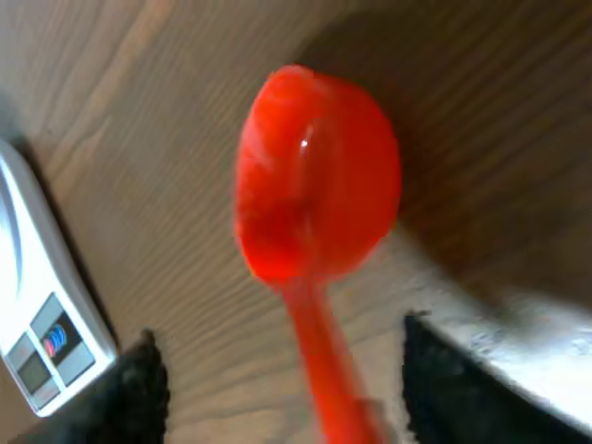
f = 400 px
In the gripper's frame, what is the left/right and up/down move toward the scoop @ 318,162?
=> 1.2cm to the right and 4.3cm up.
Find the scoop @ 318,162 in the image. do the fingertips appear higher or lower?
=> Lower.
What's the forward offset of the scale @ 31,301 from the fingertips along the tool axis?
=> 16.1cm.
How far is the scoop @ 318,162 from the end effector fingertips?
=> 5.1cm.
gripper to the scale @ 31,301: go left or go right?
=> Left.
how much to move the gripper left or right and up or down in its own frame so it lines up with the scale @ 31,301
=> 17.1cm to the left and 10.0cm down.
